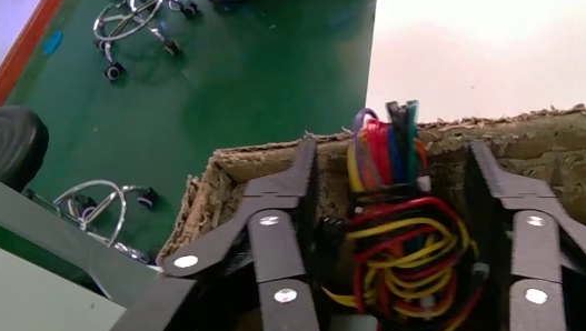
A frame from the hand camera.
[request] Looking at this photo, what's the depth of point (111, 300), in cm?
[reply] Maybe 66.3 cm.
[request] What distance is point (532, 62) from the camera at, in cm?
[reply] Roughly 51.1 cm from the viewpoint.
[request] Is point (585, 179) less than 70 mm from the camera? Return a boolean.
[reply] False
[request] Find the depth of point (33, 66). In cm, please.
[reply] Roughly 262.5 cm from the viewpoint.
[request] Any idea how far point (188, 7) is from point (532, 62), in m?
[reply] Straight line: 1.987 m.
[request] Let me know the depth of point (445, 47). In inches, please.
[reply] Roughly 22.5 in from the viewpoint.
